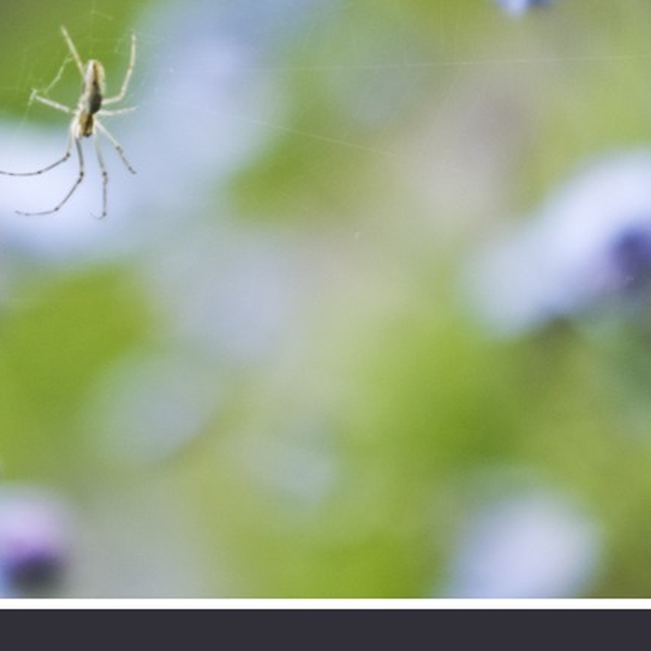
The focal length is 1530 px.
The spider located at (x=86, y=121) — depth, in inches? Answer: Approximately 3.4 in.
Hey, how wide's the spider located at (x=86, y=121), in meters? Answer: 0.006 m
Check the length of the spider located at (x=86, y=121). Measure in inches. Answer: Estimated 0.4 in.
